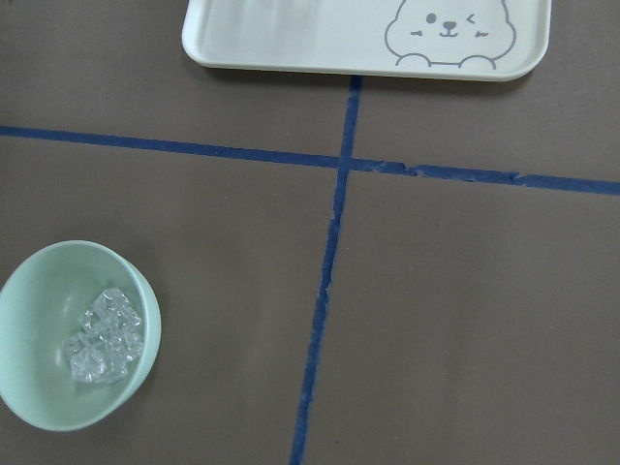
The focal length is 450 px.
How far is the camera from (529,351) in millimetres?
312

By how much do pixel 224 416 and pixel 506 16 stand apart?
38.8cm

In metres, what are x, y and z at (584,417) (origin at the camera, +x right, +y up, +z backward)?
(0.183, -0.124, -0.298)

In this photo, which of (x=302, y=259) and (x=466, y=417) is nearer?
(x=466, y=417)

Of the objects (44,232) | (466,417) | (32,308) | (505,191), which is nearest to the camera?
(466,417)

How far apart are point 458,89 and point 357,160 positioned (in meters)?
0.10

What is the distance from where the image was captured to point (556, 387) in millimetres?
305

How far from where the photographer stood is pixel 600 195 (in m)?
0.32

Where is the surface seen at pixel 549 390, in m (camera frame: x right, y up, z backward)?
(0.163, -0.109, -0.305)

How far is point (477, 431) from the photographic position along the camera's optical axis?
30.9cm

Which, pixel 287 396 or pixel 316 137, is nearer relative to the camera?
pixel 287 396

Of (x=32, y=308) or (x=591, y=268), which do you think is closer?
(x=591, y=268)

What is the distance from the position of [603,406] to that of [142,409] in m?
0.34

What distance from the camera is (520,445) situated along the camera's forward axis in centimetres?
30.2

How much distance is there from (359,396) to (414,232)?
0.425 ft

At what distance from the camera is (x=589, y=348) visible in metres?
0.30

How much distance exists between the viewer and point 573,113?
1.103 ft

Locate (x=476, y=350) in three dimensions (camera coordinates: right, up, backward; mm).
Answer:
(118, -85, -319)

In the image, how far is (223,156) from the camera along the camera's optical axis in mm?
391

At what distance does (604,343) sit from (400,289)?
0.460 ft

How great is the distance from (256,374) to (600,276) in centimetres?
25.9

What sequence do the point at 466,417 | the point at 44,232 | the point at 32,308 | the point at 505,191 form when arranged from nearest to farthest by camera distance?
the point at 466,417
the point at 505,191
the point at 32,308
the point at 44,232

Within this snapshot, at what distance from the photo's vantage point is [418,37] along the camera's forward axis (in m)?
0.37
